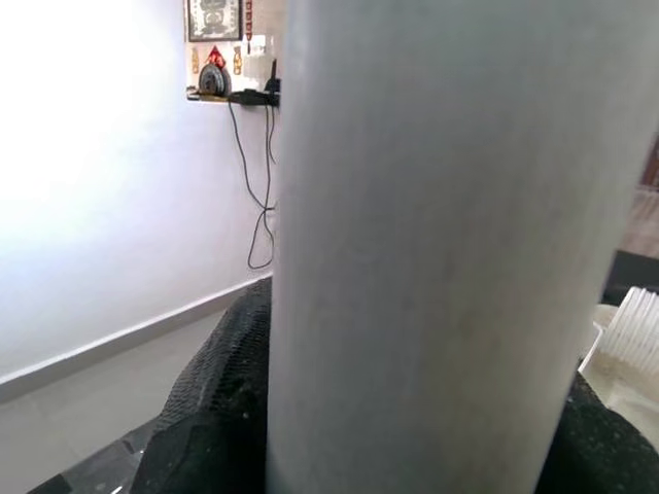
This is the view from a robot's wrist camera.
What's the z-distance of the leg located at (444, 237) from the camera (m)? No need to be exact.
Roughly 0.05 m from the viewpoint.
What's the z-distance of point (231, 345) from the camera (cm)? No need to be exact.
7 cm from the camera.
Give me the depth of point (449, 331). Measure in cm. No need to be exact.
Approximately 5 cm.
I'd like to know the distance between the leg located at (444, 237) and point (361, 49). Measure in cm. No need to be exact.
My estimate is 2 cm.
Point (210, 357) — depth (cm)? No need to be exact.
Its depth is about 7 cm.
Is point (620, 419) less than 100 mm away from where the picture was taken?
yes
